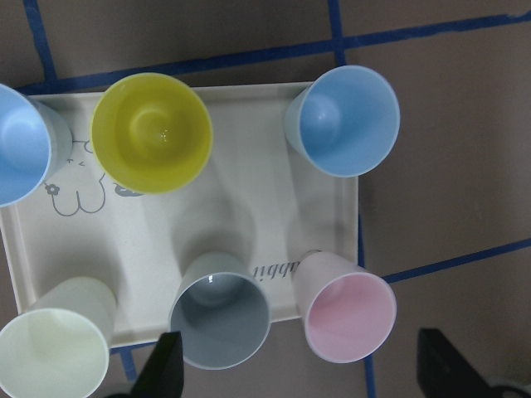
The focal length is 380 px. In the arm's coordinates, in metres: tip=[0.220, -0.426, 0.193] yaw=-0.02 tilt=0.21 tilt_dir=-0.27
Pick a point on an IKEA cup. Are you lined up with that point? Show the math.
IKEA cup: pixel (342, 123)
Going straight down, the gripper lands at: (237, 228)
Gap right in the image ≈ 0.094 m
Gap up in the image ≈ 0.093 m
Image right, in the arm's axes = (cos(yaw), sin(yaw)) = (cos(-0.02), sin(-0.02)) = (1.000, -0.020)
Image up, in the arm's axes = (-sin(yaw), cos(yaw)) = (0.020, 1.000)
Move = gap right * image right + gap up * image up = 0.094 * (1.000, -0.020) + 0.093 * (0.020, 1.000) = (0.096, 0.091) m
New position = tip + move = (0.220, -0.426) + (0.096, 0.091) = (0.316, -0.335) m
Distance to move = sqrt(0.096^2 + 0.091^2) = 0.132 m
Lined up (within 0.02 m)? 0.132 >= 0.02, so no
